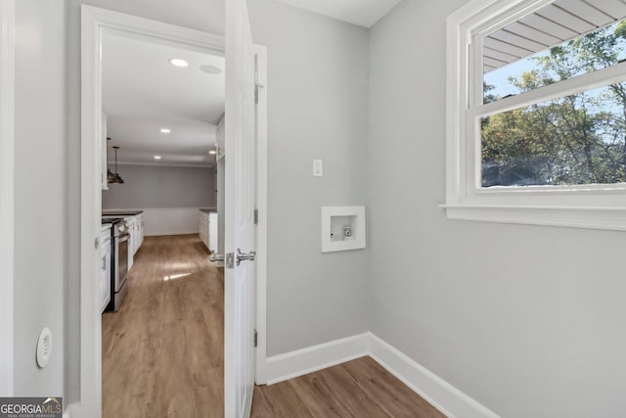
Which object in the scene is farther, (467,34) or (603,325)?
(467,34)

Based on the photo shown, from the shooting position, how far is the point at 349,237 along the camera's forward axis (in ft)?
7.02

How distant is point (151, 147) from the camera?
274 inches

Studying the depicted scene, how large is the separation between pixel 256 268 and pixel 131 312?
2111 mm

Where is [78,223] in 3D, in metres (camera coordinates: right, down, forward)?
(-1.17, 0.07, 1.40)

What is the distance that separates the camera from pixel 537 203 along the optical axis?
3.98 ft

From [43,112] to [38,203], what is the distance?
0.38 m

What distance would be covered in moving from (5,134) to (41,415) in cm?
103

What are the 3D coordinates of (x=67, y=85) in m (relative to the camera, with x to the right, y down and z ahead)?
(-1.20, -0.60, 1.37)

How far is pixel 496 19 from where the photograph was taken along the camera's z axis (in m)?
1.36

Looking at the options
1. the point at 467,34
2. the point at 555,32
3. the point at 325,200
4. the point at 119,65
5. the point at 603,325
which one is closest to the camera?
the point at 603,325

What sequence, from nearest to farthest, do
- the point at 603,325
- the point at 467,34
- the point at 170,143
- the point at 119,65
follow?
the point at 603,325 → the point at 467,34 → the point at 119,65 → the point at 170,143

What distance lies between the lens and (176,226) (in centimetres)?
1000

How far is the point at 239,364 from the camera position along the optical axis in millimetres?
1175

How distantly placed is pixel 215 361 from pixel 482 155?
2.24 meters

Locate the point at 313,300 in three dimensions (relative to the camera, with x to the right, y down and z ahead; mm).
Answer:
(3, 635, 1963)

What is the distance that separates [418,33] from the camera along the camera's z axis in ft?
5.64

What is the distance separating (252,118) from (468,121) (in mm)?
1190

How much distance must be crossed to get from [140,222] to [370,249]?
632 cm

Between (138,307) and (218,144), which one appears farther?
(218,144)

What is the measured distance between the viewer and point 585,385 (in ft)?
3.47

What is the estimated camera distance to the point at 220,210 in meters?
4.47
